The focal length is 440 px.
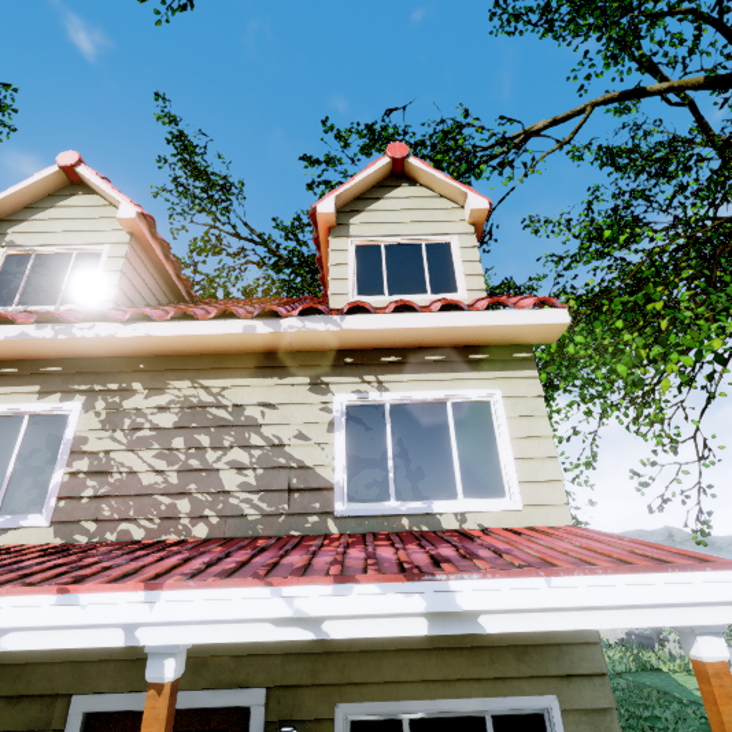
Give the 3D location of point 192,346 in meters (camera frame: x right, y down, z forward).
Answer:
(-2.11, -0.24, 5.32)

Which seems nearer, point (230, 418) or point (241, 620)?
point (241, 620)

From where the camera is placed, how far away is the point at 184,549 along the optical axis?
3.83 m

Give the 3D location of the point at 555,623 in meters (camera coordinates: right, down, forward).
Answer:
(1.09, 1.47, 2.53)

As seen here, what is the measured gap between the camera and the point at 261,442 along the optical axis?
5.00 m

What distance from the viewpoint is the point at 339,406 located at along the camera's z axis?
17.0 feet

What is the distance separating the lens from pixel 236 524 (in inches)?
182

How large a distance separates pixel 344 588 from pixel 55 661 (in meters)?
3.48

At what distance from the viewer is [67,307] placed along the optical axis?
581 cm

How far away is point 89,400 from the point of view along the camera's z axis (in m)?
5.23

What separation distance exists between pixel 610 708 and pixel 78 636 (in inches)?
172

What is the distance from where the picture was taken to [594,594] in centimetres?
254

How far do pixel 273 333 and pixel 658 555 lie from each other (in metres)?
4.07

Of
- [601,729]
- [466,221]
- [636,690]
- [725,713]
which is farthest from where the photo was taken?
[636,690]

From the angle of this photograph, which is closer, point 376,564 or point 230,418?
point 376,564

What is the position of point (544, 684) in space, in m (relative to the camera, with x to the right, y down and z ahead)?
(1.63, 2.90, 4.02)

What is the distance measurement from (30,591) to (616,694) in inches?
689

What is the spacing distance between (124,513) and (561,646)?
4.57m

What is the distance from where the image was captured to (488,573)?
2583 millimetres

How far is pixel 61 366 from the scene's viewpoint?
543cm

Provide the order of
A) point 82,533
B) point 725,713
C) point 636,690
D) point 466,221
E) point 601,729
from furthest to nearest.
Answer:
point 636,690, point 466,221, point 82,533, point 601,729, point 725,713

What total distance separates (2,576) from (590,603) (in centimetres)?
380

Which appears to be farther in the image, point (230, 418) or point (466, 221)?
point (466, 221)
